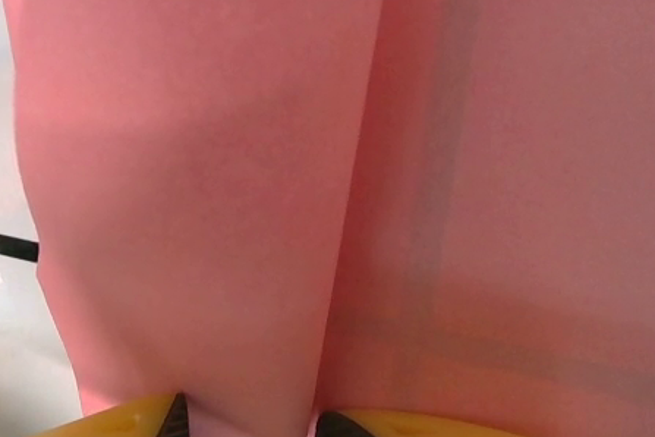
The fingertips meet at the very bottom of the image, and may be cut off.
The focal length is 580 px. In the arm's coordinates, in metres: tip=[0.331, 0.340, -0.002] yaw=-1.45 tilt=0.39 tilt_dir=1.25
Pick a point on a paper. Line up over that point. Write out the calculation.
Paper: at (532, 236)
Going straight down, the gripper lands at: (270, 420)
Gap right in the picture ~ 0.034 m
Gap up in the picture ~ 0.039 m
Picture right, in the arm's axes = (cos(yaw), sin(yaw)) = (cos(-1.45), sin(-1.45)) = (0.121, -0.993)
Picture up, in the arm's axes = (-sin(yaw), cos(yaw)) = (0.993, 0.121)
Move = gap right * picture right + gap up * picture up = 0.034 * (0.121, -0.993) + 0.039 * (0.993, 0.121) = (0.043, -0.029) m
Goal = tip + move = (0.331, 0.340) + (0.043, -0.029) = (0.374, 0.311) m
Distance to move = sqrt(0.043**2 + (-0.029)**2) = 0.052 m
Lined up to begin with (within 0.02 m)? 0.052 >= 0.02, so no
